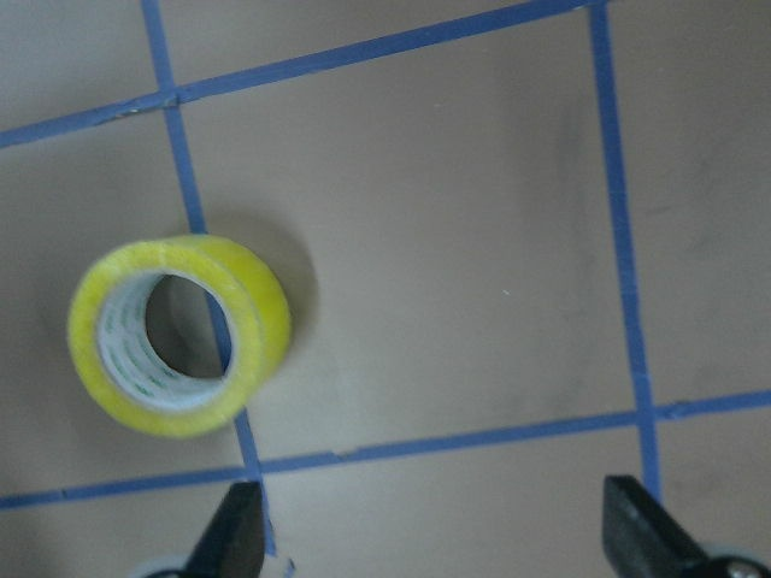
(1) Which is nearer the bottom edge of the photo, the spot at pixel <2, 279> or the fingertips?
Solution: The fingertips are closer to the bottom edge than the spot at pixel <2, 279>.
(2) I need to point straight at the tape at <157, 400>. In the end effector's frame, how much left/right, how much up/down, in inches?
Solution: To line the gripper up with the tape at <157, 400> in its own frame, it should move 5.7 in to the left and 0.8 in down.
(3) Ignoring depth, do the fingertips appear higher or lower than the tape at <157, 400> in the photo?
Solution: The fingertips are lower in the photo.
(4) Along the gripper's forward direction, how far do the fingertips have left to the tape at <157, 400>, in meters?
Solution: 0.153 m along the approach axis.
